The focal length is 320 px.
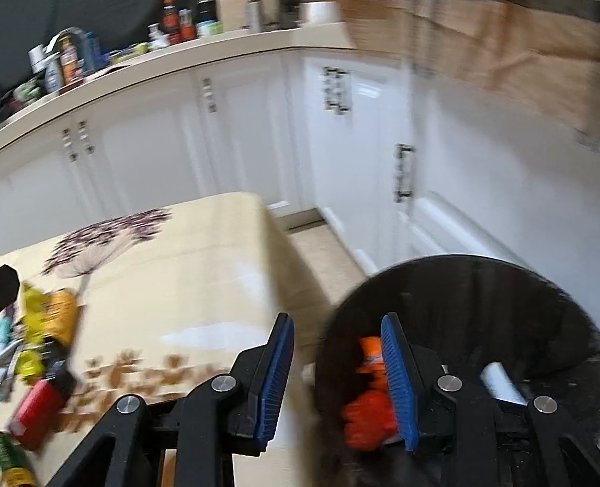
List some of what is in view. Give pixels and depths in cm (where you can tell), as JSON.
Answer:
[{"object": "black trash bin", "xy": [520, 303], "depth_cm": 29.5}, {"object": "red pack", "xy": [36, 408]}, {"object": "orange wrapper", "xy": [371, 408], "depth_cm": 28.2}, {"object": "yellow wrappers", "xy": [36, 319]}]

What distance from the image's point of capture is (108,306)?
229 millimetres

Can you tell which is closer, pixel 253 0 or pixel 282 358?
pixel 282 358

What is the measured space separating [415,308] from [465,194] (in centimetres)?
21.3

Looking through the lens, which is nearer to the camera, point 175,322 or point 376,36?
point 175,322

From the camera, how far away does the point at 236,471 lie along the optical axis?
0.410 feet

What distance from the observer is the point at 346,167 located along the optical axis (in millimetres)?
879

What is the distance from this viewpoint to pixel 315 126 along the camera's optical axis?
1.025 meters

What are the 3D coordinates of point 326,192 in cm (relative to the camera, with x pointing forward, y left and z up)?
(114.1, -9.2, 18.4)

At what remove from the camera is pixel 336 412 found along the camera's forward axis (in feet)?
0.839

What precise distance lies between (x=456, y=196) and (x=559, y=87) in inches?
11.24

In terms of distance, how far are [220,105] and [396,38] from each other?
2.384ft

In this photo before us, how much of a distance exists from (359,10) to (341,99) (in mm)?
357

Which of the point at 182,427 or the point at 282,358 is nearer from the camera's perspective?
the point at 182,427

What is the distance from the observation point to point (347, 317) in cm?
31.2

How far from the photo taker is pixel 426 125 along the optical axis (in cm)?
47.9

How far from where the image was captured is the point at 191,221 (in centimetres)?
30.9

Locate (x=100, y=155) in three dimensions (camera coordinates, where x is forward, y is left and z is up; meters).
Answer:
(0.925, 0.694, 0.293)
